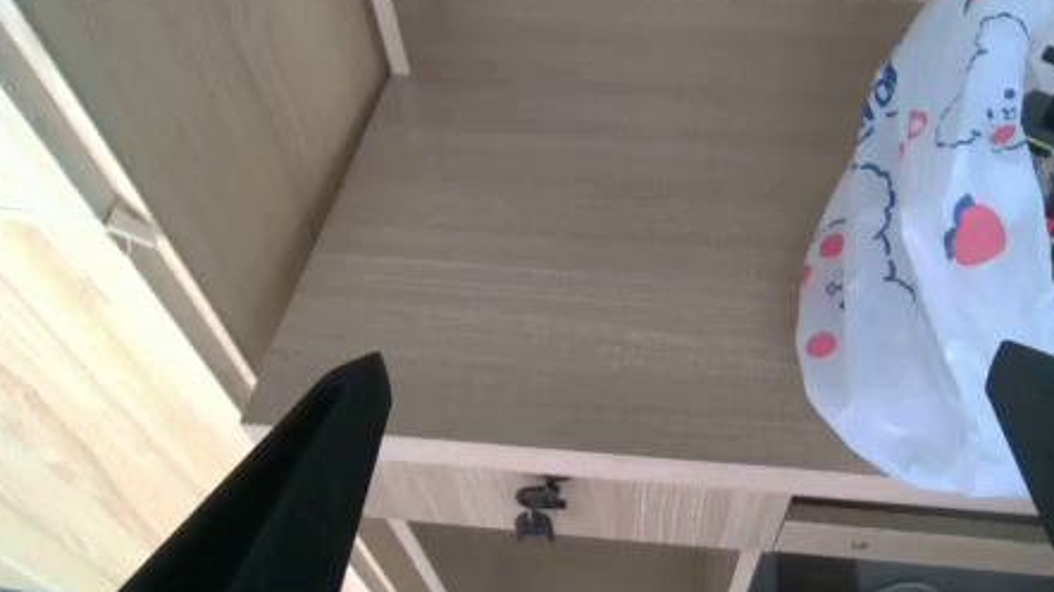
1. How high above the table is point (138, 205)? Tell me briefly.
Relative to the table, the height of point (138, 205) is 4.1 inches.
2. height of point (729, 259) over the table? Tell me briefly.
Relative to the table, the height of point (729, 259) is 0.0 inches.
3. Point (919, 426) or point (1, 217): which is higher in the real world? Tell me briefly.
Of point (919, 426) and point (1, 217), point (1, 217) is higher.
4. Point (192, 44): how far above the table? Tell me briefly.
Measured up from the table, point (192, 44) is at 5.4 inches.
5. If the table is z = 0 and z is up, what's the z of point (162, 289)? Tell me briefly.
Relative to the table, the height of point (162, 289) is 2.2 inches.
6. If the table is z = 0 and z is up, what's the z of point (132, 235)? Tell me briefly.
Measured up from the table, point (132, 235) is at 3.8 inches.
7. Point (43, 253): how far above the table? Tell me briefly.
Relative to the table, the height of point (43, 253) is 3.2 inches.
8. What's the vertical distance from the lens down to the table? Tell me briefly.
The camera is 14.8 inches above the table.
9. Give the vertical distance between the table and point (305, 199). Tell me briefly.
Measured up from the table, point (305, 199) is at 0.0 inches.
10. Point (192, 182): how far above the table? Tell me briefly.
Point (192, 182) is 3.5 inches above the table.
